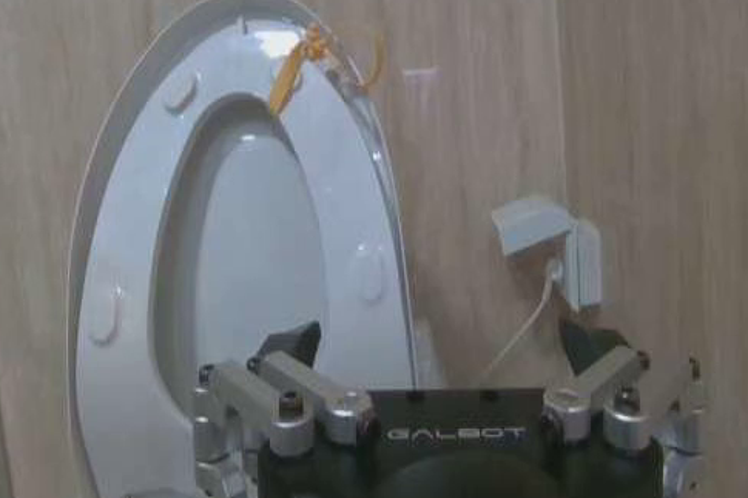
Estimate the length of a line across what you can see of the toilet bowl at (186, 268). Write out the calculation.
Physical size ≈ 36.6 cm
Opposite edges: (69, 277), (403, 254)
Size in pixels = √((403 − 69)² + (277 − 254)²) = 335 px
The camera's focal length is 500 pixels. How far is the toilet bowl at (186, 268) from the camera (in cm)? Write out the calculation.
Distance = focal length × physical size / size in pixels = 500 × 36.6 / 335 = 54.6 cm
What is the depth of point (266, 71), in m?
0.581
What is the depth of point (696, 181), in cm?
48.9
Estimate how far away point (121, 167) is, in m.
0.567
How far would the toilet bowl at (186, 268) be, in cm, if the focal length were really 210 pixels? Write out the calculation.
Distance = focal length × physical size / size in pixels = 210 × 36.6 / 335 = 22.9 cm
